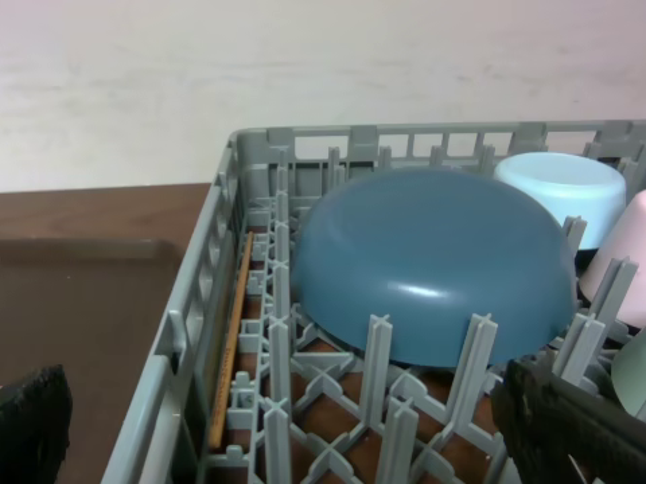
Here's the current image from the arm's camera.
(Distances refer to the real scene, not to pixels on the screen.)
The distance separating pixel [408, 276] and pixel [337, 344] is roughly 93 millimetres.
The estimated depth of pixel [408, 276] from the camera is 261 millimetres.
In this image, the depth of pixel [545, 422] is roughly 84 millimetres.
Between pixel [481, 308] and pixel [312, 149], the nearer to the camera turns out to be pixel [481, 308].
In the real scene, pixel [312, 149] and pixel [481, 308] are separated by 314 millimetres, point to point.
